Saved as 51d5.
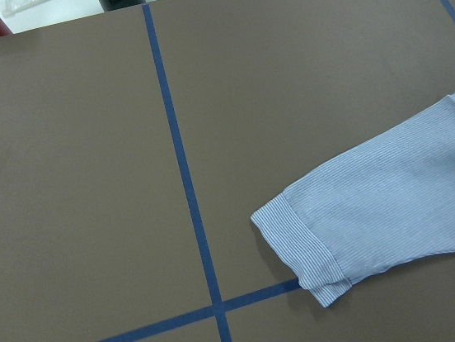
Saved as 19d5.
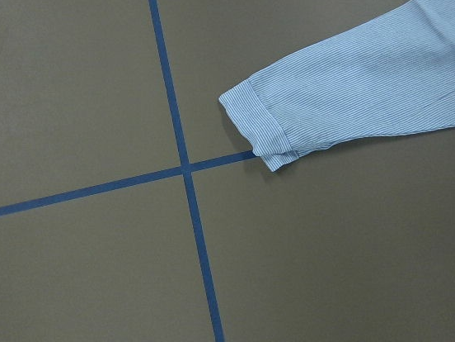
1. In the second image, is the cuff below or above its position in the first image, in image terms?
above
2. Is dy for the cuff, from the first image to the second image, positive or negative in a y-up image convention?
positive
